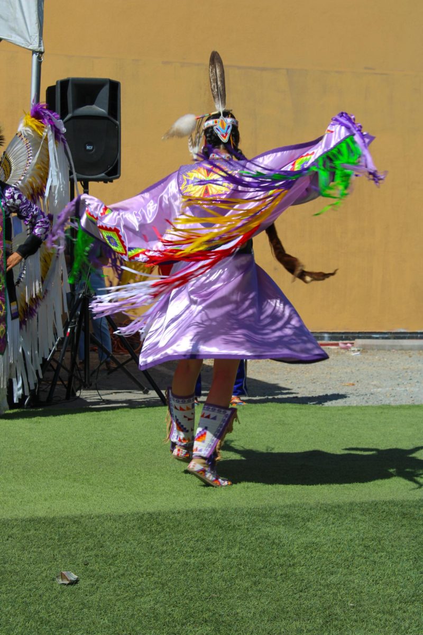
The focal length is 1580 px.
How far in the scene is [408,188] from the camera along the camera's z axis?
21.5 meters

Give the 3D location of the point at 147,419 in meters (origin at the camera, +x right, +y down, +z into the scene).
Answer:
(-0.41, 0.65, 10.08)

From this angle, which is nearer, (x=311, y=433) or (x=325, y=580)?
(x=325, y=580)

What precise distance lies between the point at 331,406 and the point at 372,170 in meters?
5.47

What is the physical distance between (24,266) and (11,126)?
9.32 metres

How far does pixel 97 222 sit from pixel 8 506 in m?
1.89

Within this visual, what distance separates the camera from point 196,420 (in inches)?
388

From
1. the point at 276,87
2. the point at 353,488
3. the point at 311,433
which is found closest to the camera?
the point at 353,488

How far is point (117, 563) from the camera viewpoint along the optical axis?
16.1 feet

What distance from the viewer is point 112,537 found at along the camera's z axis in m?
5.28

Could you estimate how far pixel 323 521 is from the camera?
5.66m

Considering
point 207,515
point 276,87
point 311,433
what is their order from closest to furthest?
point 207,515, point 311,433, point 276,87

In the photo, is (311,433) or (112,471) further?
(311,433)

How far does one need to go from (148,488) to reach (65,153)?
15.1 feet

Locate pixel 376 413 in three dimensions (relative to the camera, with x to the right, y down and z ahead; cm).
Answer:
(113, 66, 1076)

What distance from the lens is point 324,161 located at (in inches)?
257

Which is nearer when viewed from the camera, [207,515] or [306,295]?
[207,515]

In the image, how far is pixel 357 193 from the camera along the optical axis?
21.1 m

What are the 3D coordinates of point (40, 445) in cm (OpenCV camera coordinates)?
(-91, 68, 842)

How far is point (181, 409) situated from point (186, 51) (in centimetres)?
1367

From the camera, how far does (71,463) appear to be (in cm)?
756

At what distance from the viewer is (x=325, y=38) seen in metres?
21.0

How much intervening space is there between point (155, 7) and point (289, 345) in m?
14.0
